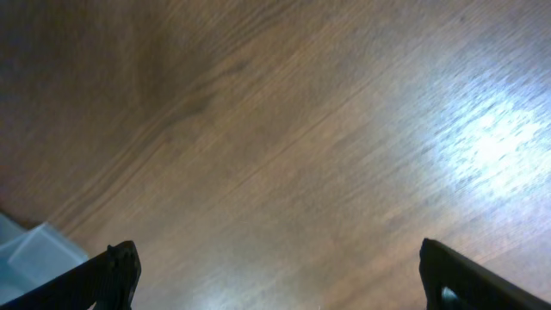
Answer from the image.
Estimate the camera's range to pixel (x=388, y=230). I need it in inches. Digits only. 10.3
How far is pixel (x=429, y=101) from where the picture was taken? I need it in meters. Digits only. 0.219
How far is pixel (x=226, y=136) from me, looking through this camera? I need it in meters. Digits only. 0.246
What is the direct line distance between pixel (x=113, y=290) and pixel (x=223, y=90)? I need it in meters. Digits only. 0.177
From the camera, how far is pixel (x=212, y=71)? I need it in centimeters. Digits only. 22.9
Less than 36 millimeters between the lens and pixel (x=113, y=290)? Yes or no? No
